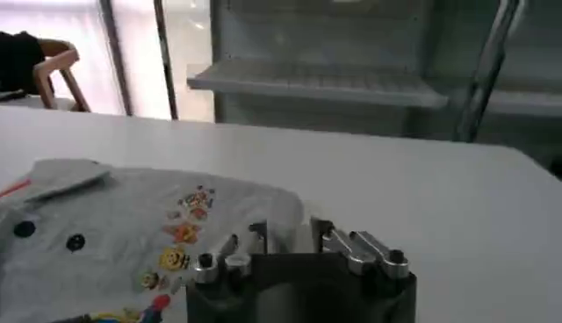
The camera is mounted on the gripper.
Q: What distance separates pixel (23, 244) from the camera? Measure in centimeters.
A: approx. 22.8 centimeters
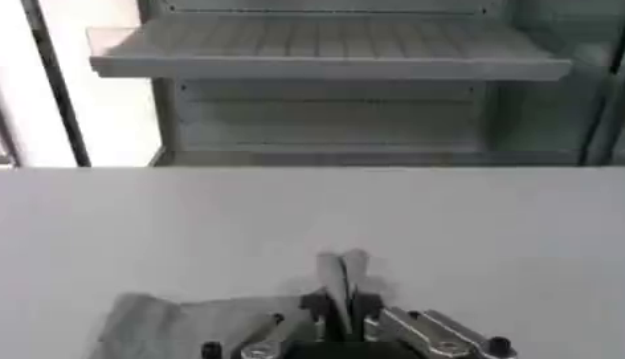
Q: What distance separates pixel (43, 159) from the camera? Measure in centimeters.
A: approx. 173.9 centimeters
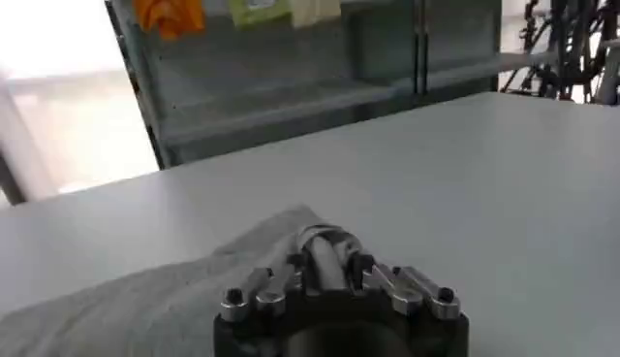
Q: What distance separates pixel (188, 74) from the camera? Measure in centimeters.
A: approx. 133.0 centimeters
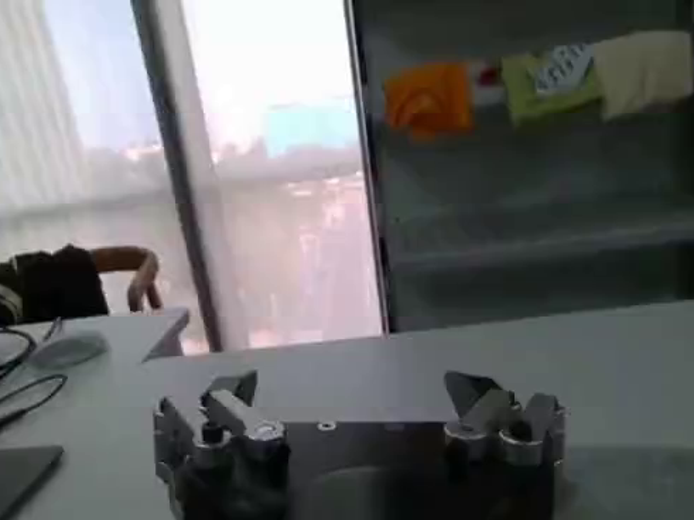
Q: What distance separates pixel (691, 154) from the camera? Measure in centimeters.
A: approx. 139.1 centimeters
